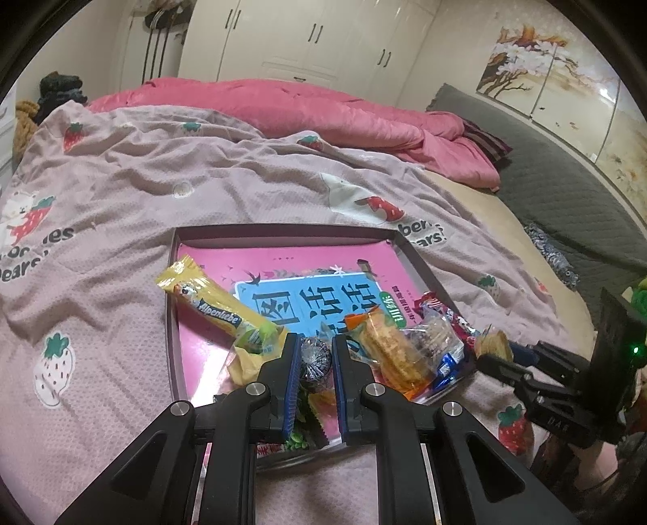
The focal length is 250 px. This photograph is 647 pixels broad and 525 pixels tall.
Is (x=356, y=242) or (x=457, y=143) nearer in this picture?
(x=356, y=242)

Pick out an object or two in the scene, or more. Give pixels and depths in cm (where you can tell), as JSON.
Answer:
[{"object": "dark-rimmed shallow box", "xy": [283, 232], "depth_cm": 28.7}, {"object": "grey headboard", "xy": [566, 182]}, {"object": "orange cracker packet", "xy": [388, 347], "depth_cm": 21.0}, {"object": "small dark wrapped snack", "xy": [316, 358], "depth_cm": 12.5}, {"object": "pink quilt", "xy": [324, 105], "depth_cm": 64.3}, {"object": "yellow Alpenliebe stick", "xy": [214, 307], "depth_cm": 18.0}]

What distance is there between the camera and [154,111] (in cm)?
35.5

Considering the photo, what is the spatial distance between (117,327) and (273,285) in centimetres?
16.1

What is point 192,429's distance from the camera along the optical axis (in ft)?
0.20

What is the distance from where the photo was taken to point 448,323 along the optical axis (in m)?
0.20

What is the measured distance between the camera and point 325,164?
0.45 metres

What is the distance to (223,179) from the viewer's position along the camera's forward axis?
33.4 centimetres

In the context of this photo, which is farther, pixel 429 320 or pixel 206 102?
pixel 206 102

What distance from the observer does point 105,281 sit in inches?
6.83

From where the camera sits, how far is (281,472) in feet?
0.45

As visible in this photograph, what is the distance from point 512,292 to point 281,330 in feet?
1.42

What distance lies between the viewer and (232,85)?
22.23 inches

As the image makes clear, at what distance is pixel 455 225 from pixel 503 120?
1560mm

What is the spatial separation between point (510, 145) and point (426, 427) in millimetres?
1823

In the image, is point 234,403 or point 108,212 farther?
point 108,212

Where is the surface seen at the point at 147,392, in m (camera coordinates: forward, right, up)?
(0.139, -0.127, -0.086)

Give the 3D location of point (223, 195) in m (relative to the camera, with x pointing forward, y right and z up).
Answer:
(0.318, -0.133, 0.114)
